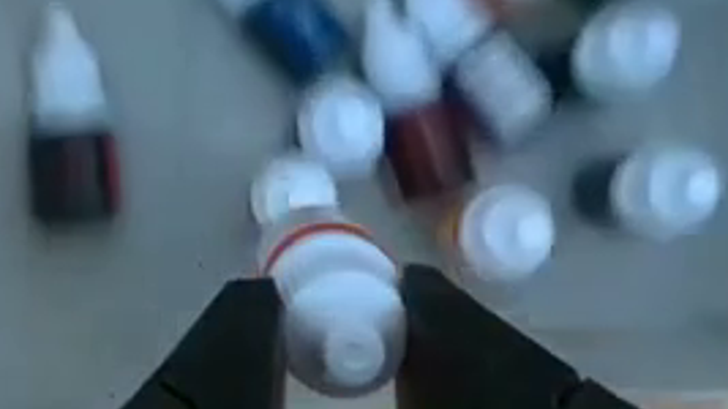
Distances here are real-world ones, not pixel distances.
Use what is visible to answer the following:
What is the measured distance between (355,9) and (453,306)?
13.8 cm

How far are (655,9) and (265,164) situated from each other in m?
0.094

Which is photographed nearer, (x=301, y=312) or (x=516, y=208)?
(x=301, y=312)

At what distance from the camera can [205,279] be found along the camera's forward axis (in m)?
0.213

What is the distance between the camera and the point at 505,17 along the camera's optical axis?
21.4cm

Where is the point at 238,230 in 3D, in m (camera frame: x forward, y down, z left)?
(0.214, 0.006, 0.031)

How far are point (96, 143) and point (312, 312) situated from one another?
0.397 feet

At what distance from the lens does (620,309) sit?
0.228m

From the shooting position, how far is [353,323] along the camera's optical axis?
9.4 cm

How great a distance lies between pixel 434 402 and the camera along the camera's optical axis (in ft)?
0.276

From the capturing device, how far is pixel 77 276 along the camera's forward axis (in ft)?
0.685

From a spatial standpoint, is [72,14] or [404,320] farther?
[72,14]

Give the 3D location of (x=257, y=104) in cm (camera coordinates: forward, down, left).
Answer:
(21.6, -2.5, 2.7)

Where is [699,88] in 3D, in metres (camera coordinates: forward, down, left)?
(0.232, -0.030, -0.083)

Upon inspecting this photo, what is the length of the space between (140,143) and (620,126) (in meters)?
0.120

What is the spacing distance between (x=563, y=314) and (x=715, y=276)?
0.040 metres

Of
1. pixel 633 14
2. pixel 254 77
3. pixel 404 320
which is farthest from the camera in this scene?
pixel 254 77

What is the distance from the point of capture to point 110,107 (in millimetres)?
210

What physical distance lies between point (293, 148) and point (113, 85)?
0.047 metres

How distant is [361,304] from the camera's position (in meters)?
0.095

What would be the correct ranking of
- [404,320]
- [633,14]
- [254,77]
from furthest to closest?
[254,77], [633,14], [404,320]

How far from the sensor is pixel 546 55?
0.213 meters

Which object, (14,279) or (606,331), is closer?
(14,279)
